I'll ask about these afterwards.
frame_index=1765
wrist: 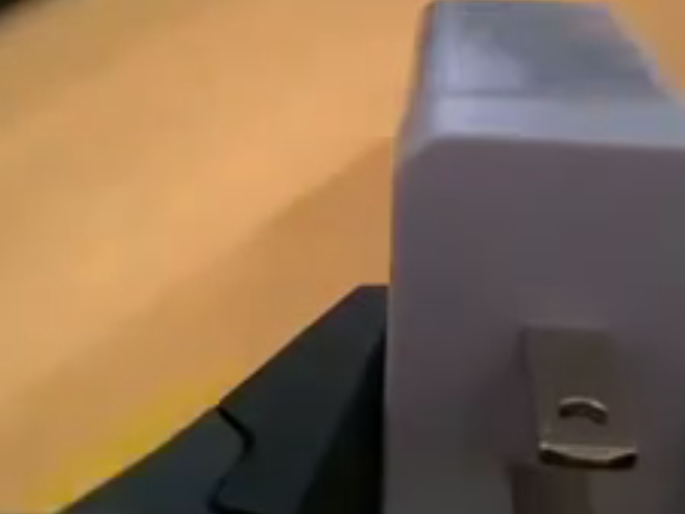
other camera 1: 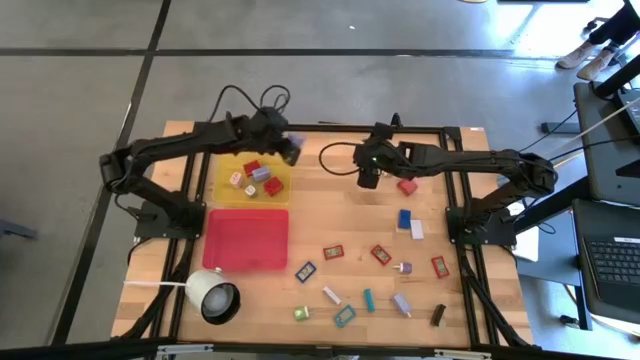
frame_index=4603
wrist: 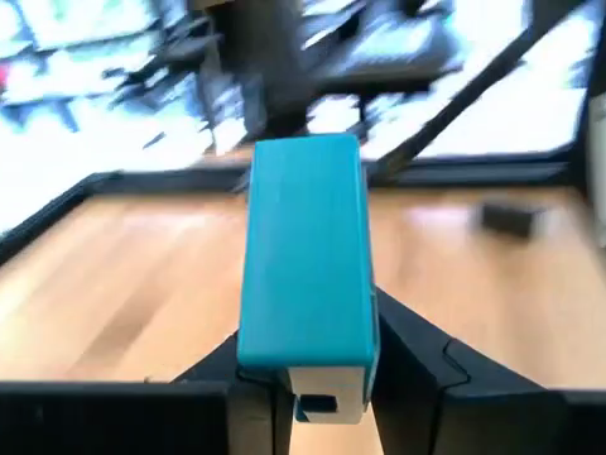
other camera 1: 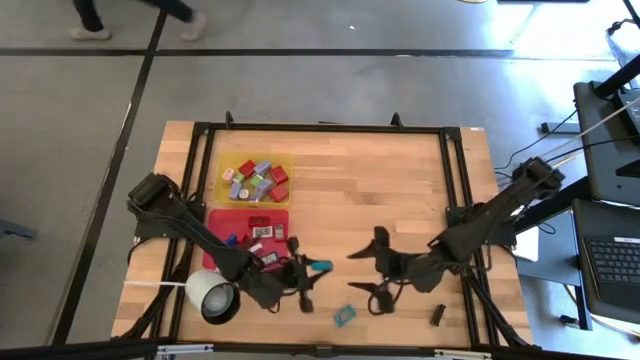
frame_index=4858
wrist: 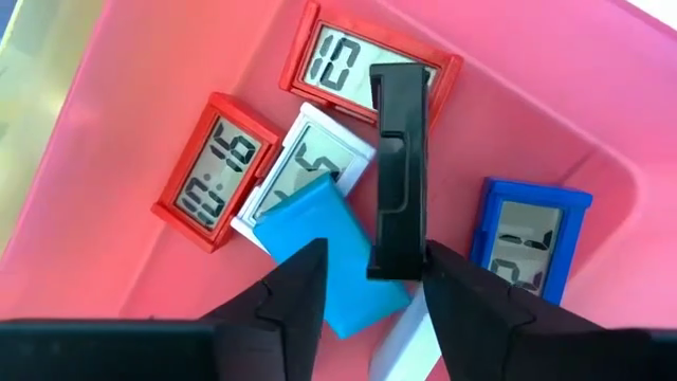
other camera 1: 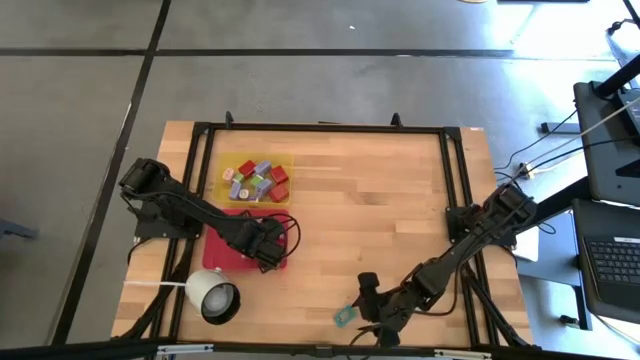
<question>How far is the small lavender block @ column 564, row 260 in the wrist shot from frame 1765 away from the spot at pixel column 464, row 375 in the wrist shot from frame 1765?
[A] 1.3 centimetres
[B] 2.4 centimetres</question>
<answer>[A]</answer>
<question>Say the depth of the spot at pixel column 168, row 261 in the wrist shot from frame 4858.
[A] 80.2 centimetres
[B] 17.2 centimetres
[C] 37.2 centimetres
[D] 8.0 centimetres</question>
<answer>[B]</answer>
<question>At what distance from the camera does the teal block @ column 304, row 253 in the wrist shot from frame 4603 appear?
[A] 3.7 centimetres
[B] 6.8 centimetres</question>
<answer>[B]</answer>
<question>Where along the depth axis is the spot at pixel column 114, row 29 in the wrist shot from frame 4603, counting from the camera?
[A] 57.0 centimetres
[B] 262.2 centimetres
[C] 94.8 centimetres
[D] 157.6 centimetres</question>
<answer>[B]</answer>
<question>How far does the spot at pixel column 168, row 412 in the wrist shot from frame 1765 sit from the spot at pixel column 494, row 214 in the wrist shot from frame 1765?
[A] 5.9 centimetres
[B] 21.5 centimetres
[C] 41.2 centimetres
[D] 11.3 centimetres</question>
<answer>[B]</answer>
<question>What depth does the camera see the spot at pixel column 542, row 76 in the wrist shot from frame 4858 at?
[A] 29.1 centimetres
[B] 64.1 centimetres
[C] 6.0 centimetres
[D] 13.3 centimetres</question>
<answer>[D]</answer>
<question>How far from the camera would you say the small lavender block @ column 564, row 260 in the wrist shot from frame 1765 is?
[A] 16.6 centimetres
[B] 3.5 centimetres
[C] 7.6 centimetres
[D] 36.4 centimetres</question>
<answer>[C]</answer>
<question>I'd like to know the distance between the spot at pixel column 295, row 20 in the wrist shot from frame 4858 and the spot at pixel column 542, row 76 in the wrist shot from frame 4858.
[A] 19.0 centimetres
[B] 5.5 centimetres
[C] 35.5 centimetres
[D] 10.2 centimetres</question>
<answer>[D]</answer>
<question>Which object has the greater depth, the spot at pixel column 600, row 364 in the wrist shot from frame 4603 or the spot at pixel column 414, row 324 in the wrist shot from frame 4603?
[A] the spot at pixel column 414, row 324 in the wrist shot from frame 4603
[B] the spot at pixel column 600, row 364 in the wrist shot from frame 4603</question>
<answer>[B]</answer>
